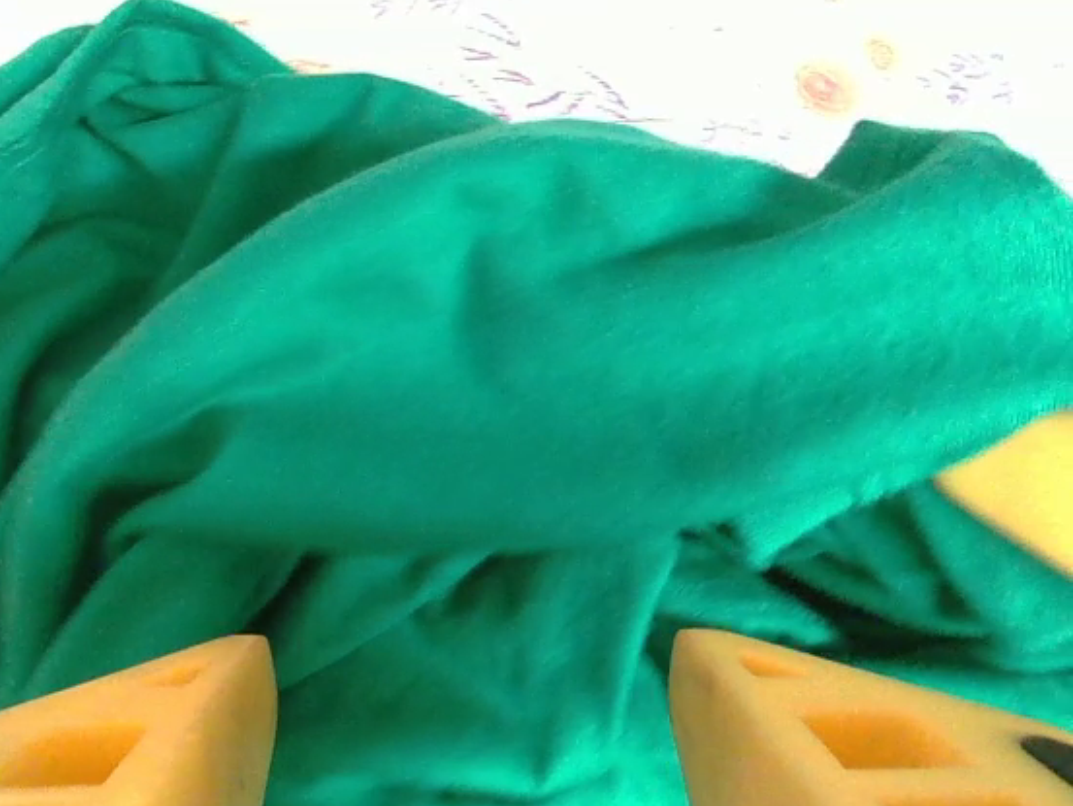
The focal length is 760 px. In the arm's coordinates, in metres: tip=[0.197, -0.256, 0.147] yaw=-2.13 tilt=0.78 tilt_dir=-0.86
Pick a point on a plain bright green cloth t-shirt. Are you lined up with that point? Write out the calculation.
Plain bright green cloth t-shirt: at (293, 251)
Going straight down, the gripper lands at: (341, 635)
Gap right in the image: about -0.024 m
Gap up in the image: about 0.061 m
Image right, in the arm's axes = (cos(yaw), sin(yaw)) = (cos(-2.13), sin(-2.13)) = (-0.531, -0.848)
Image up, in the arm's axes = (-sin(yaw), cos(yaw)) = (0.848, -0.531)
Move = gap right * image right + gap up * image up = -0.024 * (-0.531, -0.848) + 0.061 * (0.848, -0.531) = (0.064, -0.012) m
Goal = tip + move = (0.197, -0.256) + (0.064, -0.012) = (0.261, -0.268) m
Length of the move = sqrt(0.064^2 + (-0.012)^2) = 0.065 m
Lined up (within 0.02 m)? 0.065 >= 0.02, so no
